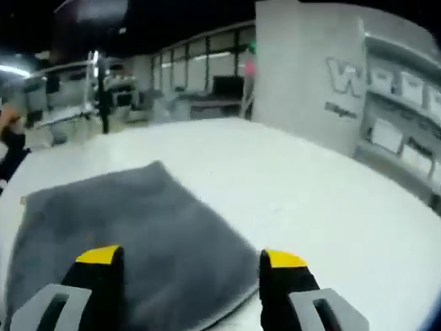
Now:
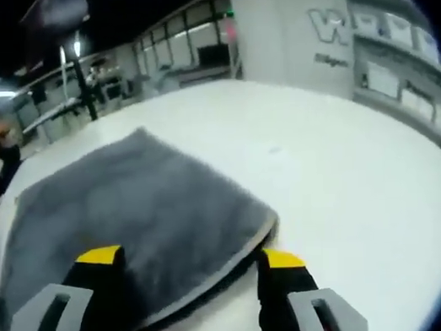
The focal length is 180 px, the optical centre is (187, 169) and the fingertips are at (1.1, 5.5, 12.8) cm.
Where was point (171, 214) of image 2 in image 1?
[178, 257]
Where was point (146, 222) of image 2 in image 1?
[154, 261]
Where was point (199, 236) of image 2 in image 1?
[202, 282]
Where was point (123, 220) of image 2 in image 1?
[132, 253]
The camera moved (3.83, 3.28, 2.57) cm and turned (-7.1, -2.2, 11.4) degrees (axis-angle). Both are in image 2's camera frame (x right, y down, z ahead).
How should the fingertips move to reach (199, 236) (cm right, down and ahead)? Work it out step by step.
Match in image 1: (202, 282)
Lens distortion: too large to triangulate
Depth by eye ≈ 14.6 cm
Right of the camera ≈ 1.0 cm
Down from the camera ≈ 5.7 cm
From the fingertips = (right, down, depth) − fingertips = (1.0, 5.7, 14.6) − (1.1, 5.5, 12.8) = (-0.1, 0.2, 1.8) cm
Between the fingers? no
